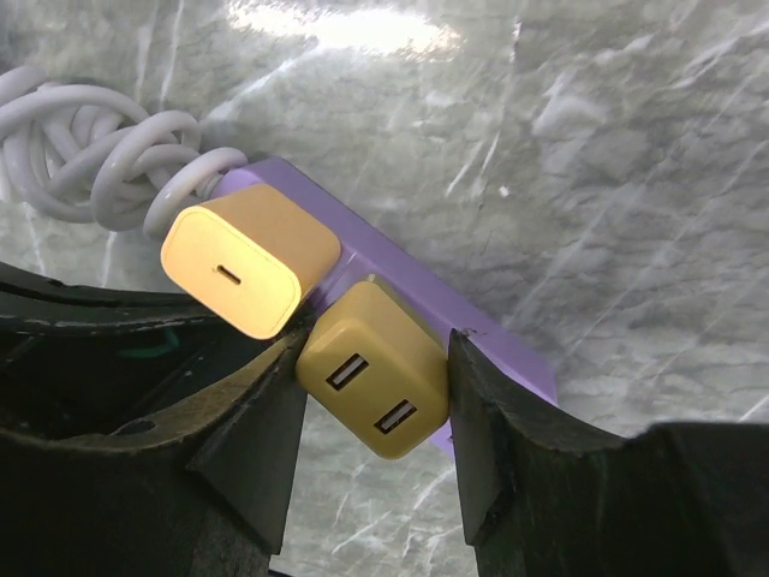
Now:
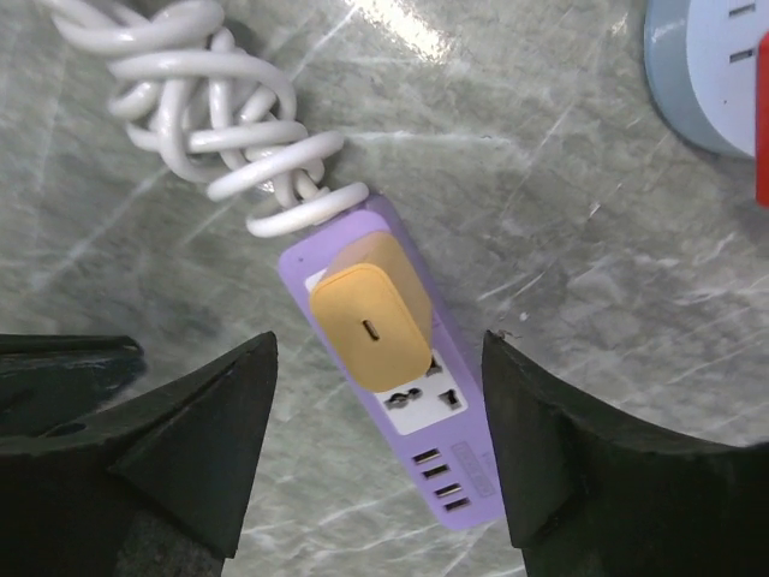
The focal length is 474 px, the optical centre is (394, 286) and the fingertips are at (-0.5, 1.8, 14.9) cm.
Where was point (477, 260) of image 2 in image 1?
[423, 153]
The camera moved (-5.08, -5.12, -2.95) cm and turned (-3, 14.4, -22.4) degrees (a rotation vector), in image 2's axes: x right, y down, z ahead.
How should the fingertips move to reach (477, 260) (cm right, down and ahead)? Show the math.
In image 1: (423, 153)
Lens distortion: small
Without the rotation = (423, 153) rotated by (3, -14.4, 22.4) degrees = (360, 124)
Parallax in y = 124 - 260 = -136 px
Pixels from centre = 124 - 286 = -162 px
Depth = (focal length * move down - pixels from centre * move ahead) / parallax = (474 * (-5.12) - (-162) * (-2.95)) / (-136) = (-2426.88 - 477.9) / (-136) = -2904.78 / (-136) = 21.4 cm
Right of the camera = (x - centre x) * depth / focal length = (477 - 394) * 21.4 / 474 = 3.7 cm
Down from the camera = (y - centre y) * depth / focal length = (260 - 286) * 21.4 / 474 = -1.2 cm
From the fingertips = (right, down, depth) - fingertips = (3.7, -1.2, 21.4) - (-0.5, 1.8, 14.9) = (4.2, -3.0, 6.5) cm
If I closed now, would that point be between the fingertips? no
